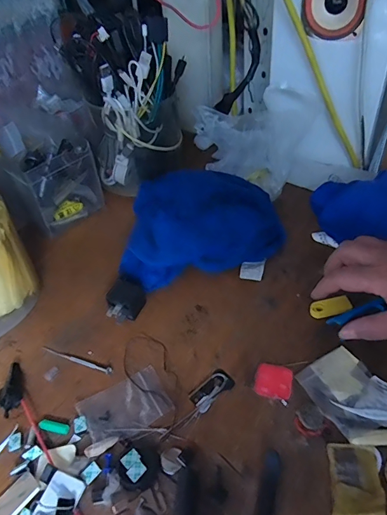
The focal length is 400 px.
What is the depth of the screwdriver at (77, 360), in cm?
37.1
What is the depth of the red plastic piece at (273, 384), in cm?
34.8
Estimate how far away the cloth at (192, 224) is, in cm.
46.6
